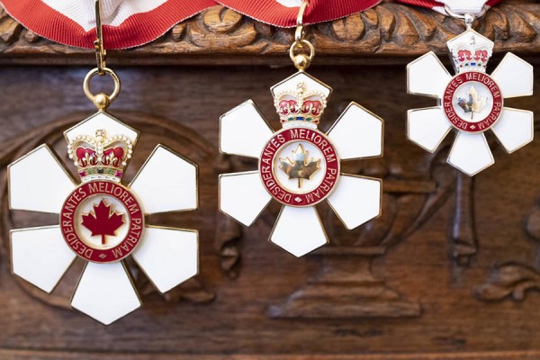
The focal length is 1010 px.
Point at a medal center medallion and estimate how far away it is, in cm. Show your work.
Position in the image: (102, 221)
Edges: (65, 202), (139, 241)
Apparent size = sqrt((139 - 65)^2 + (241 - 202)^2) = 84 px
True size ≈ 2.5 cm
Depth = focal length * true size / apparent size = 1010 * 2.5 / 84 = 30.1 cm
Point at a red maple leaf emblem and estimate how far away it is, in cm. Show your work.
Position in the image: (103, 220)
Edges: (83, 220), (122, 222)
Apparent size = sqrt((122 - 83)^2 + (222 - 220)^2) = 39 px
True size ≈ 1.2 cm
Depth = focal length * true size / apparent size = 1010 * 1.2 / 39 = 31.1 cm
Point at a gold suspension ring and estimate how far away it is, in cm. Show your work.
Position in the image: (102, 96)
Edges: (98, 67), (103, 110)
Apparent size = sqrt((103 - 98)^2 + (110 - 67)^2) = 43 px
True size ≈ 1.3 cm
Depth = focal length * true size / apparent size = 1010 * 1.3 / 43 = 30.5 cm
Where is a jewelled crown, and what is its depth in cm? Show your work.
Position in the image: (100, 156)
Edges: (68, 155), (130, 156)
Apparent size = sqrt((130 - 68)^2 + (156 - 155)^2) = 62 px
True size ≈ 1.9 cm
Depth = focal length * true size / apparent size = 1010 * 1.9 / 62 = 31.0 cm
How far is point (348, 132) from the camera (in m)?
0.312
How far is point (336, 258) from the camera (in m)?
0.348
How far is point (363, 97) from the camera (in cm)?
34.2
